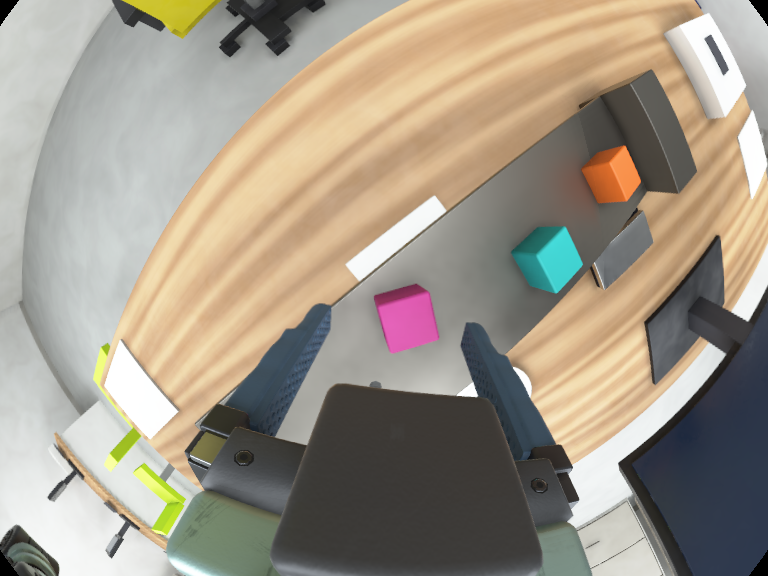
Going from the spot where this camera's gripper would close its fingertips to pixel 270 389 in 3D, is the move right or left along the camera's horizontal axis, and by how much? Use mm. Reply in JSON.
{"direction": "left", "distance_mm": 47}

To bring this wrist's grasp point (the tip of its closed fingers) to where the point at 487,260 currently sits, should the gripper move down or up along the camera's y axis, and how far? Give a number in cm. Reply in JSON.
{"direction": "up", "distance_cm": 4.5}

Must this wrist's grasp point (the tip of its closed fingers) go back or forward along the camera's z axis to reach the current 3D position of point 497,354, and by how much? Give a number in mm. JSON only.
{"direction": "back", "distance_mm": 41}

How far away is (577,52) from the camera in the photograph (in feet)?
0.703

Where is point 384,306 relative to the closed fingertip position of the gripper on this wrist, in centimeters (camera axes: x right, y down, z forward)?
(-0.8, -1.2, 0.3)

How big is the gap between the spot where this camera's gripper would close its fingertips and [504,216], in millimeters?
124

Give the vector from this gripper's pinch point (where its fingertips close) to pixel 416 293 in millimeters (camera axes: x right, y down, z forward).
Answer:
(12, -20, 7)

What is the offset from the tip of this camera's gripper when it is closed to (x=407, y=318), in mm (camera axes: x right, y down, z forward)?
(6, -4, 6)

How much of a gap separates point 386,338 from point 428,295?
0.124ft

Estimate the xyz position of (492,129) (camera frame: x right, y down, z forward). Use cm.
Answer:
(12.3, -18.0, 26.7)

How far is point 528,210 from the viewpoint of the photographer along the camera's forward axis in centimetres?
20.6

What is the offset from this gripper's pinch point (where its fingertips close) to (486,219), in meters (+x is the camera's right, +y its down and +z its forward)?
(0.071, -0.076, 0.036)

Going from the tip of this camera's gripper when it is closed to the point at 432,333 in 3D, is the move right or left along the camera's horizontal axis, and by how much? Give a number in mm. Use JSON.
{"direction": "right", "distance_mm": 23}

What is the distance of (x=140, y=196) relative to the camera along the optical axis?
3.413 feet

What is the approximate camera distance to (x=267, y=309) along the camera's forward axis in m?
0.353

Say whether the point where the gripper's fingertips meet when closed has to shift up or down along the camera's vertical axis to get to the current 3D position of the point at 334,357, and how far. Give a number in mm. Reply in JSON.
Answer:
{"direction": "down", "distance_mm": 30}

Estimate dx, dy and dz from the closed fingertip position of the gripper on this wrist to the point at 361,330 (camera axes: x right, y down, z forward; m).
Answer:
(-0.025, 0.008, 0.039)

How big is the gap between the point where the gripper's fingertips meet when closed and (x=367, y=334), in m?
0.047

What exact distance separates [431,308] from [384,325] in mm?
31

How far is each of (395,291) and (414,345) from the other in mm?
41
